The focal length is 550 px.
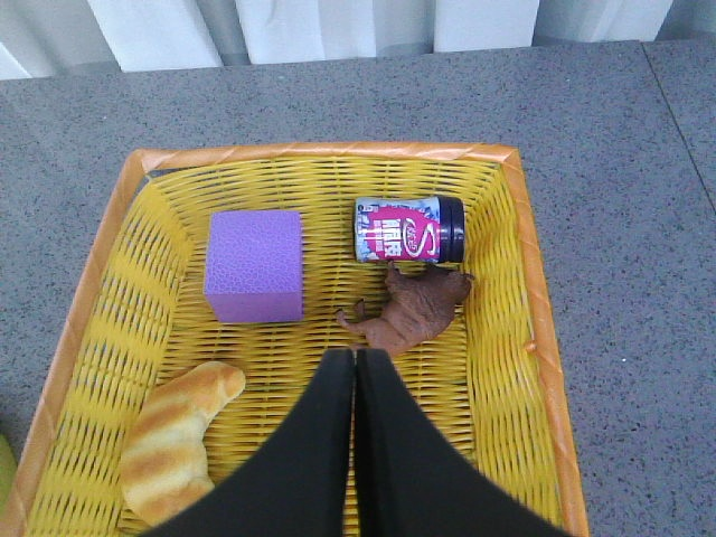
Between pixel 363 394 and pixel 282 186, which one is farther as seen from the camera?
pixel 282 186

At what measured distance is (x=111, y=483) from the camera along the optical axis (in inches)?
13.09

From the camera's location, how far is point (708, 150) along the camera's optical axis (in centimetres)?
47.2

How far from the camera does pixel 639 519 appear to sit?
0.33 metres

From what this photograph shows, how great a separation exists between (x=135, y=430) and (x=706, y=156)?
0.49m

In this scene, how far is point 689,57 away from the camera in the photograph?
20.75 inches

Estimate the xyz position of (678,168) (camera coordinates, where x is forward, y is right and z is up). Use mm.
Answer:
(463, 270, 73)

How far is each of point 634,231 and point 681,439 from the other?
158 millimetres

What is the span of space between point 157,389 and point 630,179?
0.40 m

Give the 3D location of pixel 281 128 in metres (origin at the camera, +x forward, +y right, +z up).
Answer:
(0.506, -0.067, 0.117)

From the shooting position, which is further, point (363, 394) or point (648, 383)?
point (648, 383)

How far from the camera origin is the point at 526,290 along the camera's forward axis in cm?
34.6

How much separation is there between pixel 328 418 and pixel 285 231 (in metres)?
0.29

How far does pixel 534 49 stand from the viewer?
541mm

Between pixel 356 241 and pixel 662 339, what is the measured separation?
22.6 centimetres

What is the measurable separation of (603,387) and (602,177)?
181mm

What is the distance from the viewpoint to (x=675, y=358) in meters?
0.38

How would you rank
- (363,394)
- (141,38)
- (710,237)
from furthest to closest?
1. (141,38)
2. (710,237)
3. (363,394)

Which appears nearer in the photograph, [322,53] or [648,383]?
[648,383]

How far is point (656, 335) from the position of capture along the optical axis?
0.39m

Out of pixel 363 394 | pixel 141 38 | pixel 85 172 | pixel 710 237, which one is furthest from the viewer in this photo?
pixel 141 38

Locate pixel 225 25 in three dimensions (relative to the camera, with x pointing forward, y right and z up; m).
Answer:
(0.534, -0.124, 0.222)

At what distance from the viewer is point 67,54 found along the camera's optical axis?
567 millimetres
